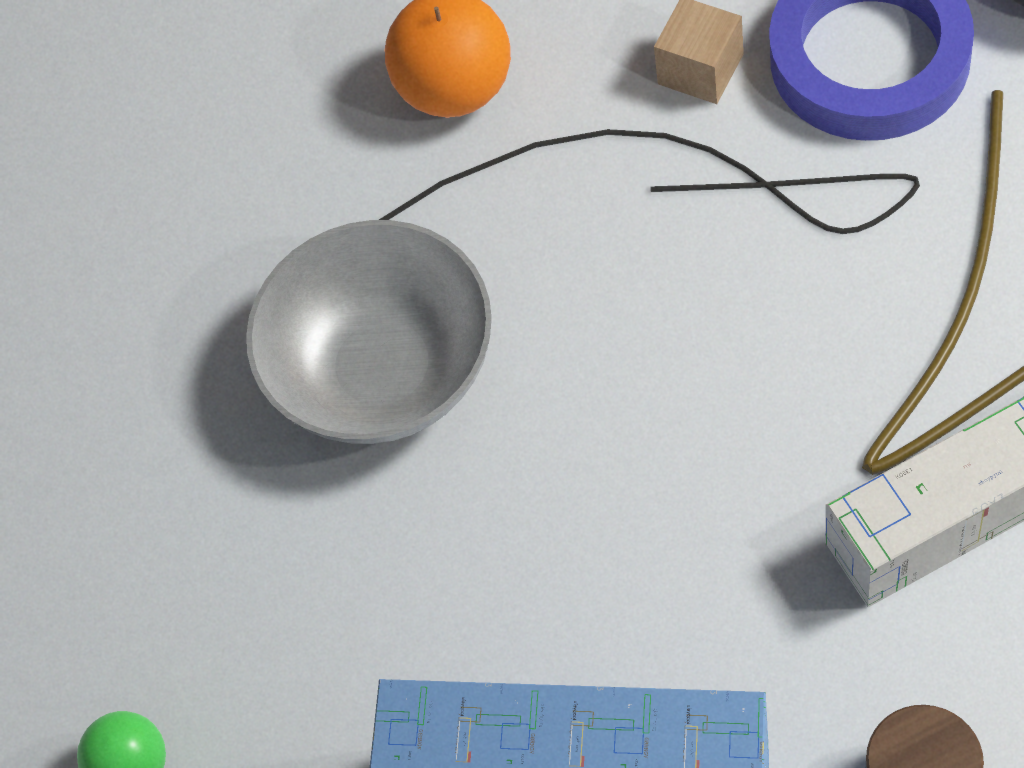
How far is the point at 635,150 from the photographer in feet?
4.02

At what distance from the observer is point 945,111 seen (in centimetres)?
121.0

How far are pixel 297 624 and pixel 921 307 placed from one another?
36.5cm

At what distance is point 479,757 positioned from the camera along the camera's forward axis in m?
0.98

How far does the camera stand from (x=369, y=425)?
115.8 cm

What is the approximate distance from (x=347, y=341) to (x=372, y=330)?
1.5 cm

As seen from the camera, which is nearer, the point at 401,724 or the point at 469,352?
the point at 401,724

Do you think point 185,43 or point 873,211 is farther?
point 185,43

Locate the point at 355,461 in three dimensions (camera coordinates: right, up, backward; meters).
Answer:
(-0.082, -0.041, -1.159)

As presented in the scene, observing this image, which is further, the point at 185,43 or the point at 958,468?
the point at 185,43

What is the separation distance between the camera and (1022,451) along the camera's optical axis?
1063 mm

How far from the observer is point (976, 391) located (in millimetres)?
1135

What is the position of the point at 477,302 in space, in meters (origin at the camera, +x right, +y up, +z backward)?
(-0.018, 0.043, -1.156)

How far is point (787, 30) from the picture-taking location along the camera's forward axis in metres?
1.22

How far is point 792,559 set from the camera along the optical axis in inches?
43.52

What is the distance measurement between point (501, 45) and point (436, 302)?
14.9 cm

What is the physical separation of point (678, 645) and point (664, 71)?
33.2cm
